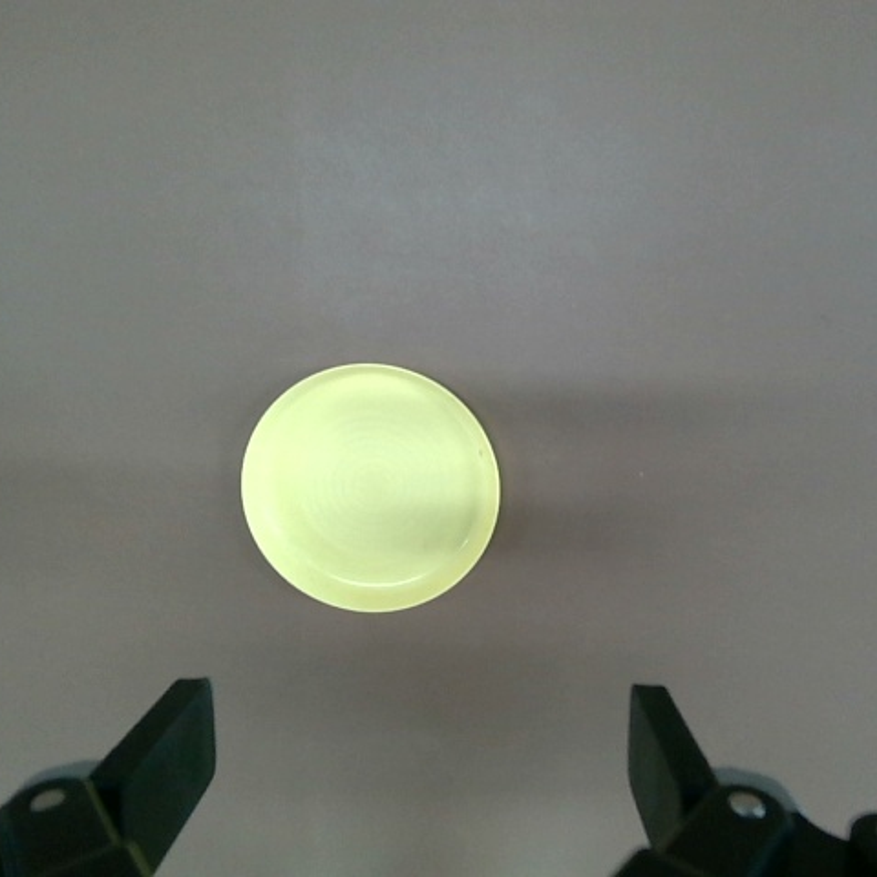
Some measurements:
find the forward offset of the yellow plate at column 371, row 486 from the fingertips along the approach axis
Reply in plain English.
Roughly 36.0 centimetres ahead of the tips.

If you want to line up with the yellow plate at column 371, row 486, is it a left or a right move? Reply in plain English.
Left for the yellow plate at column 371, row 486.

